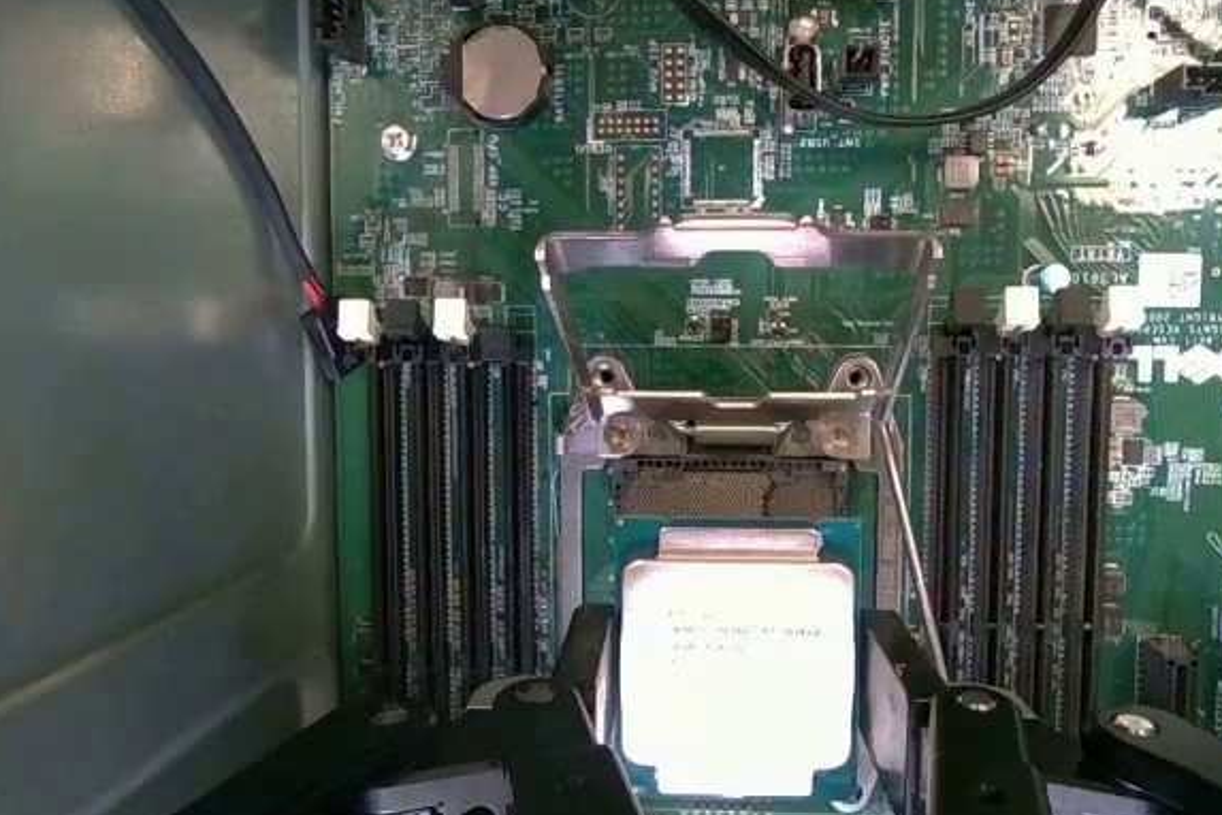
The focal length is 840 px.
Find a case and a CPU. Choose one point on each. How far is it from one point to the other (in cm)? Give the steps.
Case: pixel (161, 408), depth ≈ 13.8 cm
CPU: pixel (736, 675), depth ≈ 14.0 cm
Gap in the image plane ≈ 10.6 cm
Depth gap = 14.0 - 13.8 = 0.2 cm
Total distance = √(gap in the image plane² + depth gap²) = √(10.6² + 0.2²) = 10.6 cm
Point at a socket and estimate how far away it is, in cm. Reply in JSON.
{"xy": [726, 489], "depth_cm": 18.2}
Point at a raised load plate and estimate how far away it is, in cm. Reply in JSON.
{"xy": [736, 333], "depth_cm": 18.6}
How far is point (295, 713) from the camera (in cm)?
18.5
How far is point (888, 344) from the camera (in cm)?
18.4
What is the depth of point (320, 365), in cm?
18.8
